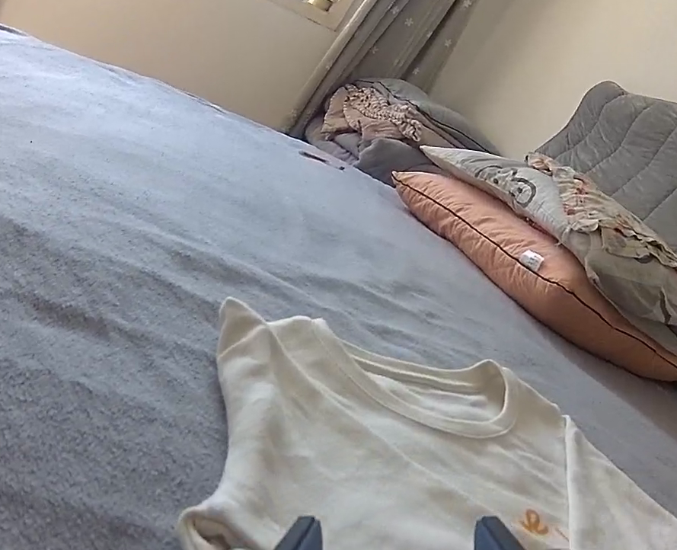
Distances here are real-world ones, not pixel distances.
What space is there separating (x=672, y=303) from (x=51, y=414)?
2.792ft

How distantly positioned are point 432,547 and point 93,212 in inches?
11.58

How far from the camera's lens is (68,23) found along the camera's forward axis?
197.6 cm

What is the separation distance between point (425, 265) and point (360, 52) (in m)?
1.787

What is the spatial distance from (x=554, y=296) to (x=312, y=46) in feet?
6.190

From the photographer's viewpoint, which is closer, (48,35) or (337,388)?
(337,388)

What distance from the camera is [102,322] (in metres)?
0.245

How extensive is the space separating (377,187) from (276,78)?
3.955 ft

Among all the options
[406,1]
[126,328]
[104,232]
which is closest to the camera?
[126,328]

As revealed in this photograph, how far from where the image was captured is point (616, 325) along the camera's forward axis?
2.512ft

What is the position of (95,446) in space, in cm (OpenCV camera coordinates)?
(-8.4, 5.4, 17.4)

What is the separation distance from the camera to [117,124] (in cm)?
66.4

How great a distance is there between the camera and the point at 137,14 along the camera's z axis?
6.737 feet

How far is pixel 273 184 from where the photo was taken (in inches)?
29.64

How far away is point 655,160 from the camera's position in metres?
1.263

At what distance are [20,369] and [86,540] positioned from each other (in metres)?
0.078

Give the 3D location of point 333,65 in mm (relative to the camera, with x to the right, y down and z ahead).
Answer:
(-37, -869, 2235)

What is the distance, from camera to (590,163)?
1438 millimetres

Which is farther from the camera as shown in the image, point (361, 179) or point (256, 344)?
point (361, 179)

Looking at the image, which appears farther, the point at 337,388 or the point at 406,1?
the point at 406,1

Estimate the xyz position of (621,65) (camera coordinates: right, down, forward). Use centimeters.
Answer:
(88.8, -73.4, 162.5)

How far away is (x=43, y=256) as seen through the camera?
26.5 cm

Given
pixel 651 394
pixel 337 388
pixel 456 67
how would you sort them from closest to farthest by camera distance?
pixel 337 388 < pixel 651 394 < pixel 456 67
